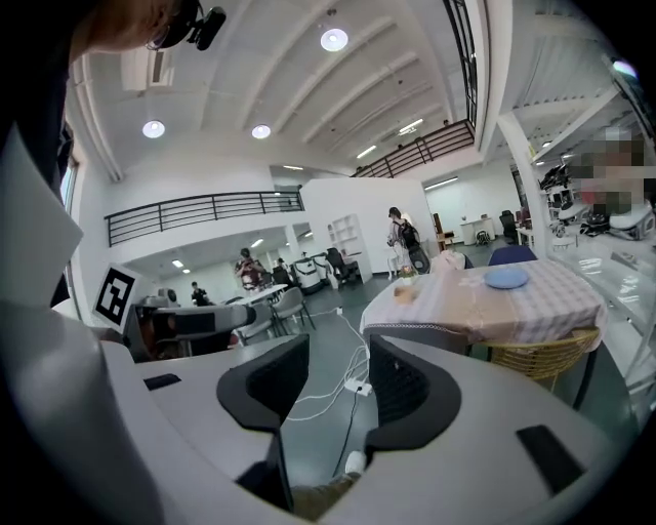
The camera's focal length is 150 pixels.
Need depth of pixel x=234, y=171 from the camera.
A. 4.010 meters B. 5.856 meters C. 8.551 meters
A
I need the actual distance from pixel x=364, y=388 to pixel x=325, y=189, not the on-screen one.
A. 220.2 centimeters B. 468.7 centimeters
B
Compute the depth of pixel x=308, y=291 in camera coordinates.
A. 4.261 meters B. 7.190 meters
A
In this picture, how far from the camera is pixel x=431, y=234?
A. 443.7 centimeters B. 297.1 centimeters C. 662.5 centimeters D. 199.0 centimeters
B
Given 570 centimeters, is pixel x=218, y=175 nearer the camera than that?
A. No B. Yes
B
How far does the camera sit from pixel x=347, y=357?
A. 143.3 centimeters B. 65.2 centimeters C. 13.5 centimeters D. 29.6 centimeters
A
